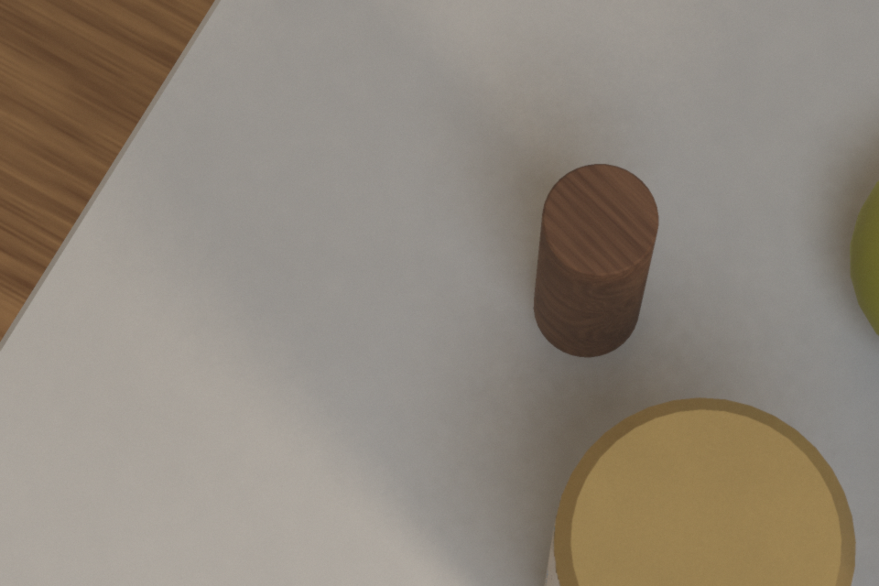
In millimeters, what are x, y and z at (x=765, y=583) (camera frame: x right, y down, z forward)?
(79, 71, 785)

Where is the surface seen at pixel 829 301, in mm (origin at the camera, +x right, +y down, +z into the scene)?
(111, 2, 918)

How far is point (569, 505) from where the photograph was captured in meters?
0.792

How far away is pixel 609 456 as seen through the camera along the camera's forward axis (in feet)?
2.605

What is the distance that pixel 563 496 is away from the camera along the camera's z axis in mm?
795

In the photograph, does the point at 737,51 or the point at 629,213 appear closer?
the point at 629,213

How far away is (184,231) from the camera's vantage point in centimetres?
92.4

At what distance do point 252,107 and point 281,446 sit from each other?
10.1 centimetres

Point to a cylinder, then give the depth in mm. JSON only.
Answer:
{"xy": [593, 259], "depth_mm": 831}

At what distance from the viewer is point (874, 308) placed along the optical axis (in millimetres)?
879

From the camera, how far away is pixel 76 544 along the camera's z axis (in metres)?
0.900

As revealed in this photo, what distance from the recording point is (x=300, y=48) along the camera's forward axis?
939mm

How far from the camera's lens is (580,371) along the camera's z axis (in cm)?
91.3

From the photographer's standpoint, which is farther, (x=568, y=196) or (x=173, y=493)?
(x=173, y=493)

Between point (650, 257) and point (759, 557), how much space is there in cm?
9.7

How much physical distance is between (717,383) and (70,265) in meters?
0.187

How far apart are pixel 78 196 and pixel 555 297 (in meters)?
0.923
